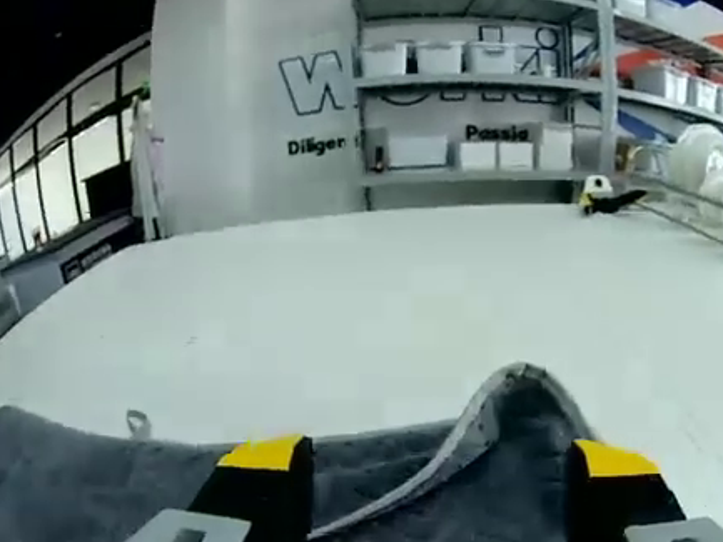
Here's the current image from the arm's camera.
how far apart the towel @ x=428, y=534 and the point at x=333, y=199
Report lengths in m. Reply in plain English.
Approximately 2.54 m.

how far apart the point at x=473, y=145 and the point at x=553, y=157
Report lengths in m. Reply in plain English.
Approximately 0.54 m.

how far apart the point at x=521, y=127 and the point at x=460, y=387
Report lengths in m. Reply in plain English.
Approximately 2.48 m.

